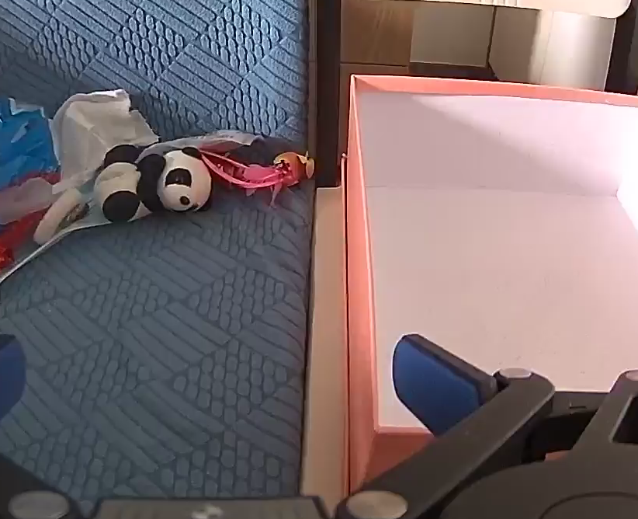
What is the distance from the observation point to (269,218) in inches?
20.01

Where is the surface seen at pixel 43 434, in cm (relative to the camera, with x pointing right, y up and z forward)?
(-17.7, -12.1, 34.0)

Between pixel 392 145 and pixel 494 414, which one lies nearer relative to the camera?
pixel 494 414

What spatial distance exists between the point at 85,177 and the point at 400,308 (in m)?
0.33

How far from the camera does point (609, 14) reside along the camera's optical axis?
1.542 feet

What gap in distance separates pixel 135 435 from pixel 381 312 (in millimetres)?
202

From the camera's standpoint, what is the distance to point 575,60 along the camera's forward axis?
0.91 m

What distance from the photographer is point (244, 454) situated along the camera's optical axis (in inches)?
13.67

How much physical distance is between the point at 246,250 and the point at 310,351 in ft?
0.36

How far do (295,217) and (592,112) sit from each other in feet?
0.98

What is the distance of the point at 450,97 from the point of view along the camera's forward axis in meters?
0.48

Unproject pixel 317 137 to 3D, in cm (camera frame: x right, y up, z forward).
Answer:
(-0.1, 11.4, 53.7)

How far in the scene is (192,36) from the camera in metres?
0.48

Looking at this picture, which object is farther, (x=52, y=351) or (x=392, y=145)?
(x=392, y=145)

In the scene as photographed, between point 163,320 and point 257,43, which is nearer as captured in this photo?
point 163,320

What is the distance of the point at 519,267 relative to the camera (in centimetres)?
48.0

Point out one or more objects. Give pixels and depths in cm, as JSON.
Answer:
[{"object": "open pink box", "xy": [364, 282], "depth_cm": 31.1}]

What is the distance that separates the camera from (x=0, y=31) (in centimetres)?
46.7
